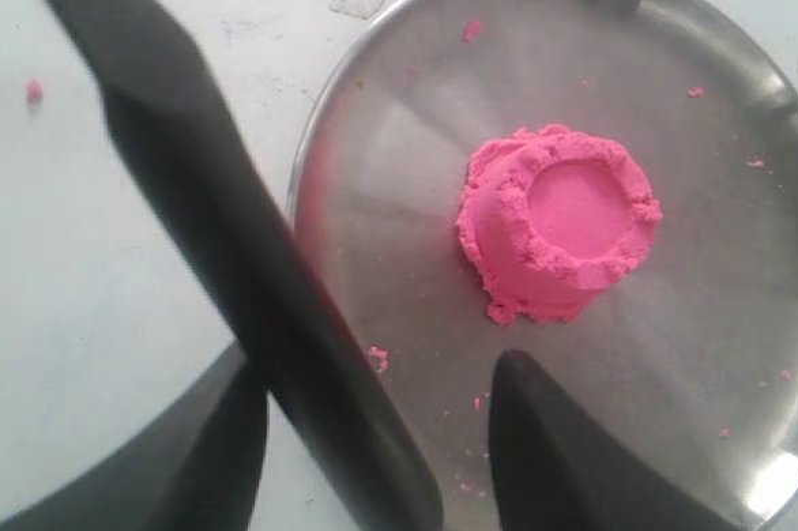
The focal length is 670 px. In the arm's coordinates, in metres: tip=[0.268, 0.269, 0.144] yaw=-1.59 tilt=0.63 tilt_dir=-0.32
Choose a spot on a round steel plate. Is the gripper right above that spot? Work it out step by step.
Round steel plate: pixel (696, 358)
Spot straight below the gripper: (303, 422)
Error right in the image ≈ 0.155 m
Error up in the image ≈ 0.027 m
Image right, in the arm's axes = (cos(yaw), sin(yaw)) = (cos(-1.59), sin(-1.59)) = (-0.019, -1.000)
Image up, in the arm's axes = (-sin(yaw), cos(yaw)) = (1.000, -0.019)
Move = error right * image right + error up * image up = 0.155 * (-0.019, -1.000) + 0.027 * (1.000, -0.019) = (0.024, -0.156) m
New position = tip + move = (0.268, 0.269) + (0.024, -0.156) = (0.292, 0.113) m
Distance to move = sqrt(0.024^2 + (-0.156)^2) = 0.158 m
Lined up (within 0.02 m)? 0.158 >= 0.02, so no
